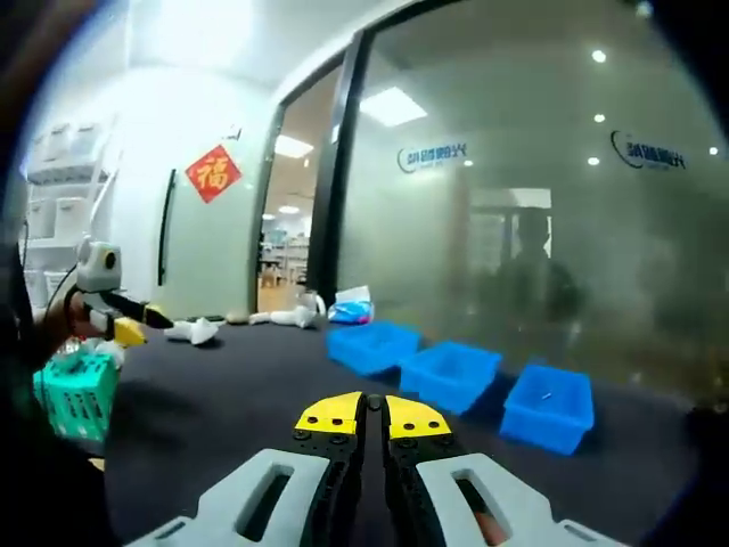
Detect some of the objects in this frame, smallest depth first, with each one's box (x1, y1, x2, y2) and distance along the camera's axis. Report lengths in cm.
- blue plastic bin: [500, 365, 593, 455]; 26.7 cm
- blue plastic bin: [400, 342, 502, 415]; 41.3 cm
- blue plastic bin: [327, 321, 420, 376]; 53.9 cm

